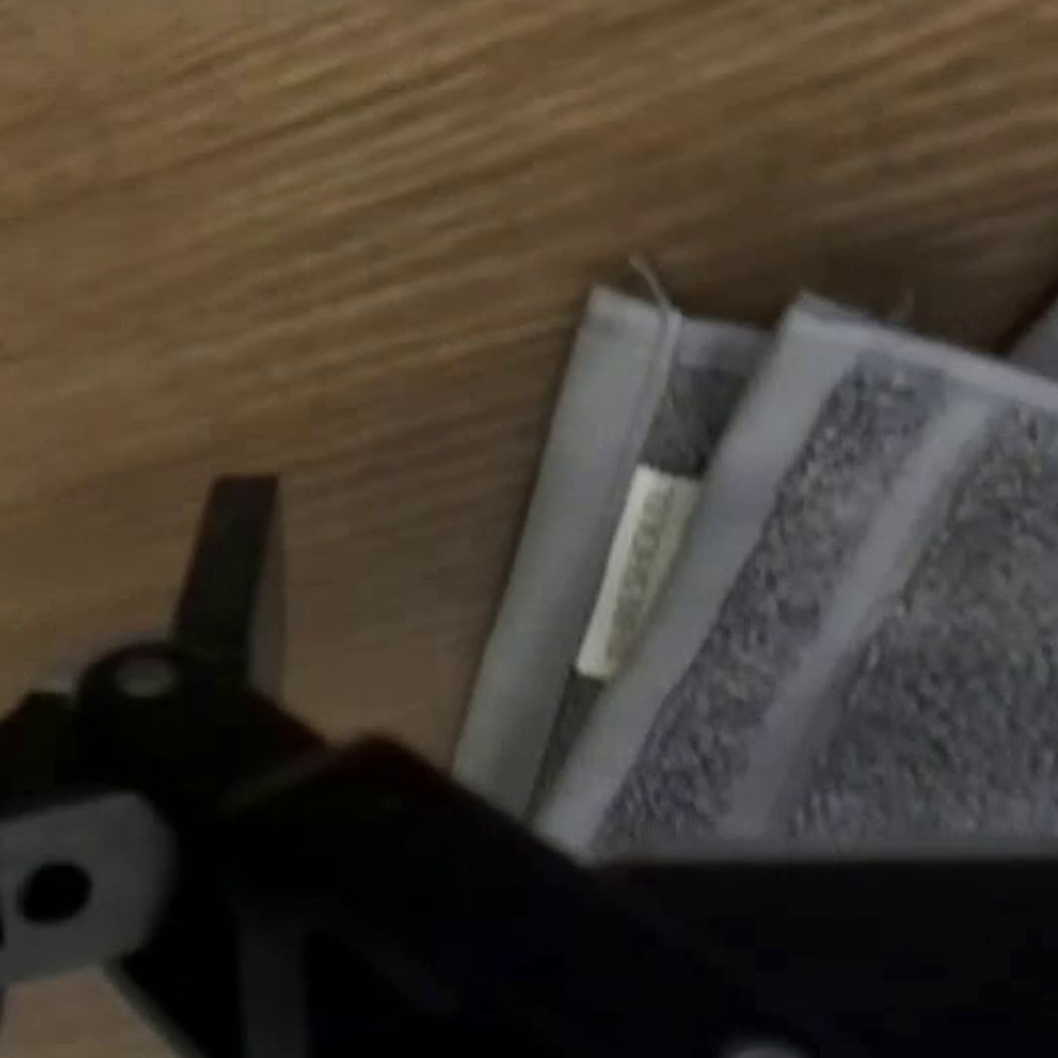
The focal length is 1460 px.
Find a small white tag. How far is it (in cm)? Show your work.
Pixel: (663, 496)
Opposite edges: (606, 678), (668, 477)
Apparent span = sqrt((668 - 606)^2 + (678 - 477)^2) = 210 px
Actual span ≈ 3.6 cm
Distance = focal length * actual span / apparent span = 1460 * 3.6 / 210 = 25.0 cm
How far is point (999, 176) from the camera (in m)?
0.231
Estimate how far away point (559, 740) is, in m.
0.254
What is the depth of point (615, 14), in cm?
22.9
